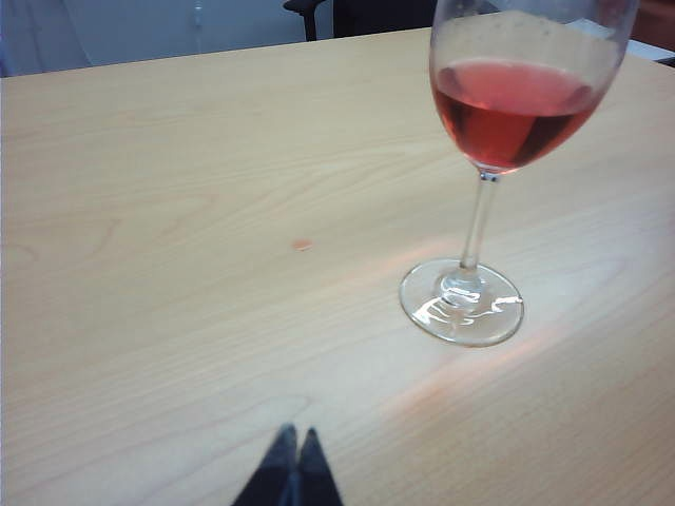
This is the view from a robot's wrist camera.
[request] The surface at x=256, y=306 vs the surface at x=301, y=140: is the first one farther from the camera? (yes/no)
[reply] no
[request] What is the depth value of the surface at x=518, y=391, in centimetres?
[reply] 24.8 centimetres
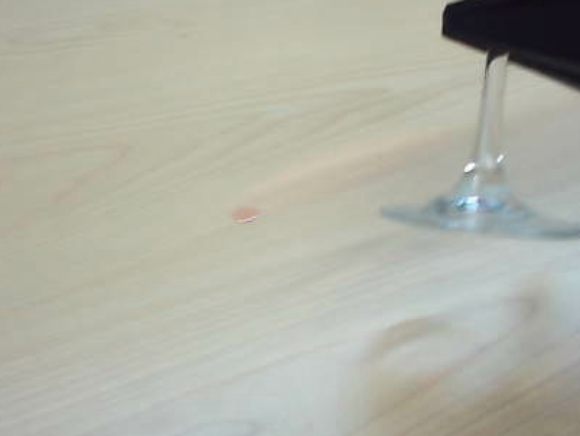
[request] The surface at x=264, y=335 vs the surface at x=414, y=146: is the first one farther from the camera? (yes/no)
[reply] no
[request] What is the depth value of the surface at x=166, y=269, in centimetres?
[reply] 30.8 centimetres
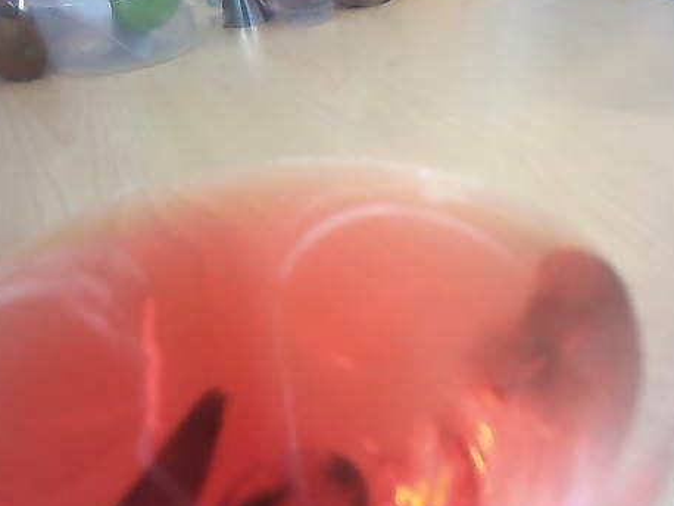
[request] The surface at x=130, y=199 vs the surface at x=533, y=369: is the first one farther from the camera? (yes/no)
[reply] yes
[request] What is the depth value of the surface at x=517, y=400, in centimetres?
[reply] 23.3 centimetres
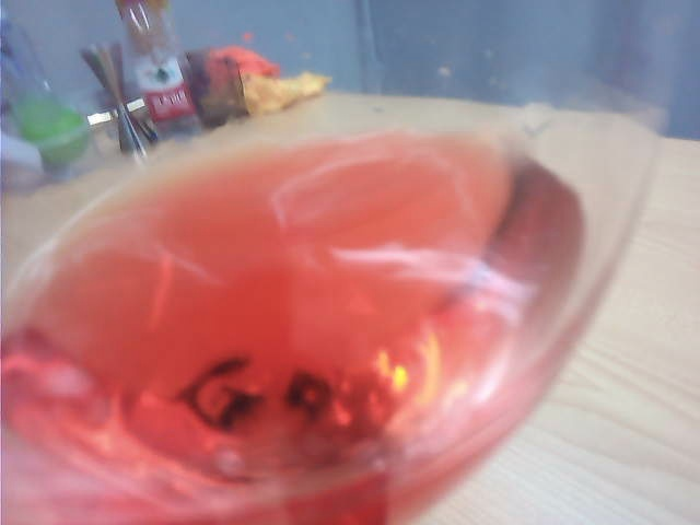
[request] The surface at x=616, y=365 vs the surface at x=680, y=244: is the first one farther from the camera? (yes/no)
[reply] no
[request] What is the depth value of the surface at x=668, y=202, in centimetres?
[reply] 39.8 centimetres
